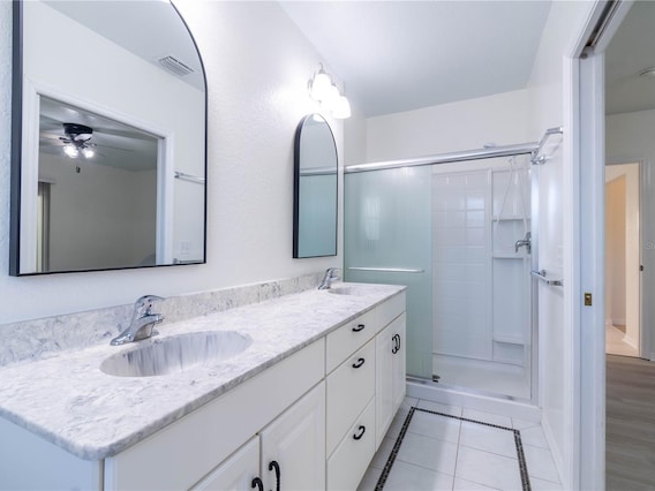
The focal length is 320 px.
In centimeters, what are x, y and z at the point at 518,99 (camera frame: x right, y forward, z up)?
(163, 276, 125)

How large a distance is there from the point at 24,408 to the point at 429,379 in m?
2.33

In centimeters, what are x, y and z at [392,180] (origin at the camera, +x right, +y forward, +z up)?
(49, 244, 50)

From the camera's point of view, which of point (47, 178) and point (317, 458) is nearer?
point (47, 178)

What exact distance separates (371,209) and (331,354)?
1592 mm

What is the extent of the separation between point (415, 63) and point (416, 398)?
8.05 ft

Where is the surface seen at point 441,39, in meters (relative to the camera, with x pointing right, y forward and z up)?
(0.74, 2.09, 1.34)

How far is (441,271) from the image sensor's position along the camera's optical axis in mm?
3052

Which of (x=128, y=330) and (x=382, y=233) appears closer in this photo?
(x=128, y=330)

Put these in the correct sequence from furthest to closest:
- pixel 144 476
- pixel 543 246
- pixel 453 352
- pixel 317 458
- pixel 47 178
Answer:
1. pixel 453 352
2. pixel 543 246
3. pixel 317 458
4. pixel 47 178
5. pixel 144 476

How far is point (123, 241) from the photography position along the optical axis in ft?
3.33

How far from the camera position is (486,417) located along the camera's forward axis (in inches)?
82.1

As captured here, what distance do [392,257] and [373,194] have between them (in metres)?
0.52

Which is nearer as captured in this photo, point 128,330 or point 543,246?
point 128,330

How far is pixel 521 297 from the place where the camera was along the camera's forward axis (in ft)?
9.04

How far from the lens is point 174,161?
3.87 feet

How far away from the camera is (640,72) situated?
244 cm

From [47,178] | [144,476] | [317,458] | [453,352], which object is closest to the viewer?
[144,476]

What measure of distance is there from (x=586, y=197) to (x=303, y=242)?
4.61 ft

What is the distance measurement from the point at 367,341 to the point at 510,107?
8.27 feet

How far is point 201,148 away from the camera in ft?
4.21

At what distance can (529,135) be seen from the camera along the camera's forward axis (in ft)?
8.36

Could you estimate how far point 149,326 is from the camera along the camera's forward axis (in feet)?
3.15
